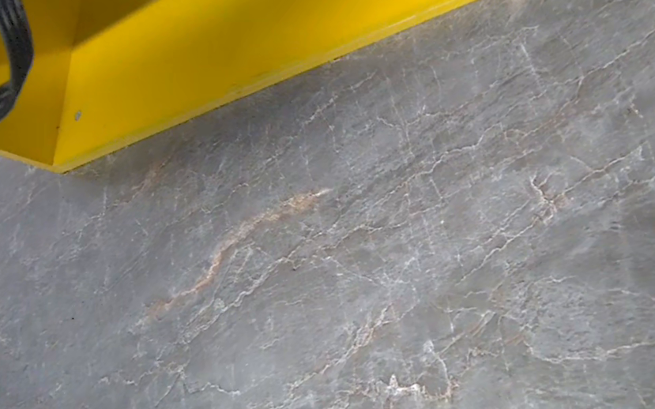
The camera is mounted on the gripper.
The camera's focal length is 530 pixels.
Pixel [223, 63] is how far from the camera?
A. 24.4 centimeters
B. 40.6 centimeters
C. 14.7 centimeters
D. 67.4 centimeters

B. 40.6 centimeters

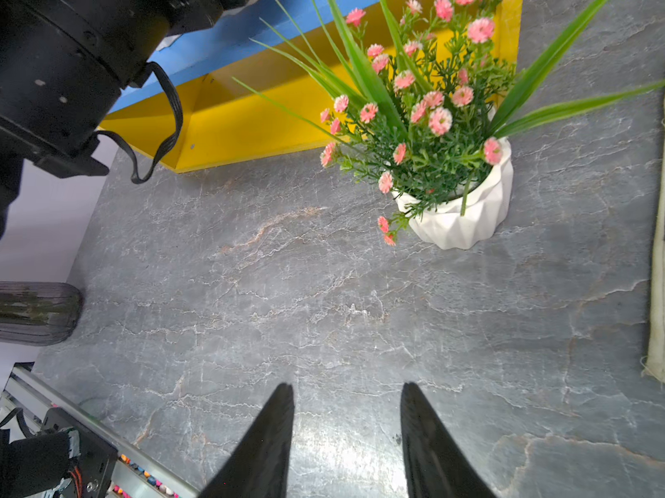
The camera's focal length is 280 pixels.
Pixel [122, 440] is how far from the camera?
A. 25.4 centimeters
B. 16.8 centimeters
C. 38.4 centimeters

C. 38.4 centimeters

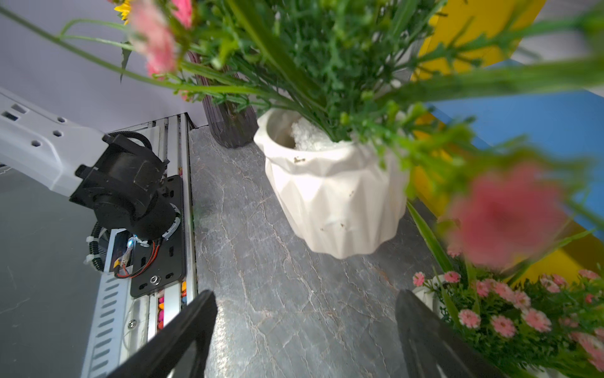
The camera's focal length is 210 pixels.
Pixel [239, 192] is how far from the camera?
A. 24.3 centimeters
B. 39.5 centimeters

B. 39.5 centimeters

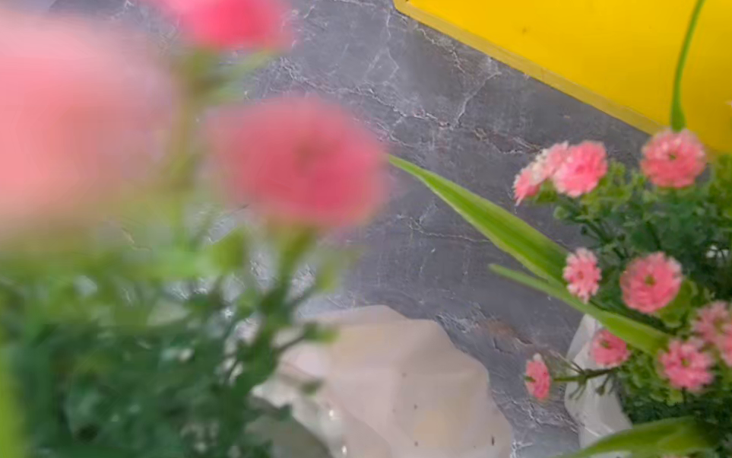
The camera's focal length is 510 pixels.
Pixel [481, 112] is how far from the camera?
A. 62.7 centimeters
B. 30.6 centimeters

B. 30.6 centimeters

